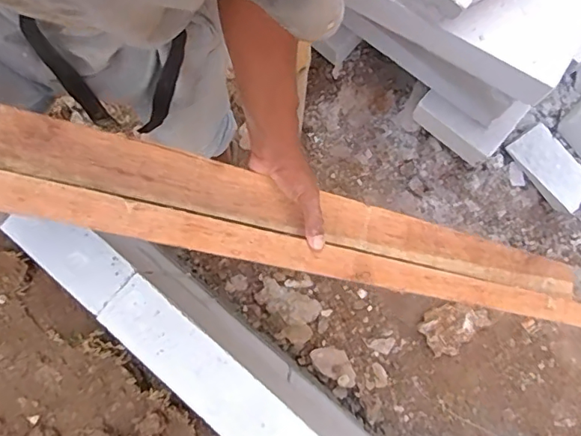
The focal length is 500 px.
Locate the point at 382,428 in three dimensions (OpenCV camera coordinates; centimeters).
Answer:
(22.1, 49.0, 124.7)

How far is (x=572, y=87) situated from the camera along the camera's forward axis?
3.903 ft

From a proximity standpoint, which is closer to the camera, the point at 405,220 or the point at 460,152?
the point at 405,220

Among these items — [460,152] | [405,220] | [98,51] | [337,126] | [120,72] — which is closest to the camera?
[98,51]

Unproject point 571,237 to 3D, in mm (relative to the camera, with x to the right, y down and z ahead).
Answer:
(694, 44, 1225)

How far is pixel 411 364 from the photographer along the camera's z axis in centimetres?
125.2

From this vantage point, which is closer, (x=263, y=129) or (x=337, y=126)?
(x=263, y=129)

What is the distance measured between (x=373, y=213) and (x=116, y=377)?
84.9cm

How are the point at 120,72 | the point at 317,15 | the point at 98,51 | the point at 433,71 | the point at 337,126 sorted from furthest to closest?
the point at 337,126 > the point at 433,71 > the point at 120,72 > the point at 98,51 > the point at 317,15

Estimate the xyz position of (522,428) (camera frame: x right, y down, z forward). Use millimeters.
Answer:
(540, 480, 1205)

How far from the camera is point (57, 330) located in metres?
1.238

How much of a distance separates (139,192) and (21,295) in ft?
2.989

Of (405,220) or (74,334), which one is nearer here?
(405,220)

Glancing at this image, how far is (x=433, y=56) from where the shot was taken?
3.114 feet

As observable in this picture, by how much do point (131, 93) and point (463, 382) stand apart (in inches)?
40.67

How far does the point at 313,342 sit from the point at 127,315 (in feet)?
1.737

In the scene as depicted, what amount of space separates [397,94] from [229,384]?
30.84 inches

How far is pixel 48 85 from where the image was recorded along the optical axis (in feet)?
1.818

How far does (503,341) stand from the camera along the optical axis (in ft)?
4.032

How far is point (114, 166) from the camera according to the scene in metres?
0.498

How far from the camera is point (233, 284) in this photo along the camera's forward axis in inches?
50.98

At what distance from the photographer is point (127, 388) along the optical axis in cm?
121.0

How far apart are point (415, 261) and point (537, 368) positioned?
764 mm
